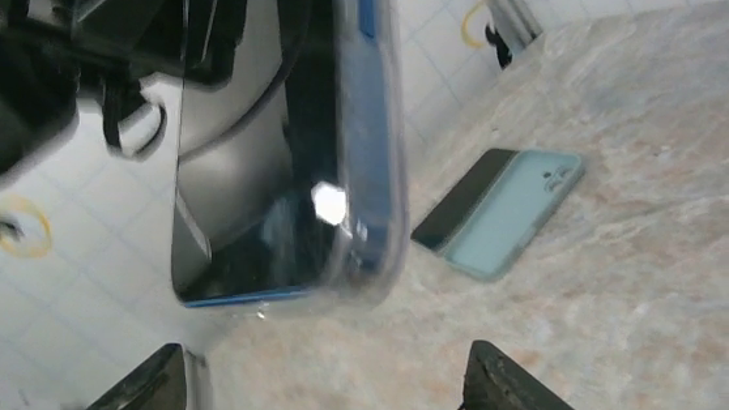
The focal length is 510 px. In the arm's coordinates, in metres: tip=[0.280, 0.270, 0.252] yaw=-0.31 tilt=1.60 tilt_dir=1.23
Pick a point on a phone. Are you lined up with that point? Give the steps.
Phone: pixel (252, 157)
Spot straight below the gripper: (326, 369)
Error right in the picture ≈ 0.008 m (as if seen from straight overhead; perspective puts the point's pixel left of the landing spot)
Error up in the picture ≈ 0.024 m
Picture right, in the arm's axes = (cos(yaw), sin(yaw)) = (cos(-0.31), sin(-0.31)) = (0.952, -0.305)
Picture up, in the arm's axes = (-sin(yaw), cos(yaw)) = (0.305, 0.952)
Move = error right · picture right + error up · picture up = 0.008 · (0.952, -0.305) + 0.024 · (0.305, 0.952) = (0.015, 0.020) m
Target = tip + move = (0.280, 0.270) + (0.015, 0.020) = (0.295, 0.290) m
Length of the move = √(0.015² + 0.020²) = 0.025 m
Lined up (within 0.02 m)? 0.025 ≥ 0.02, so no
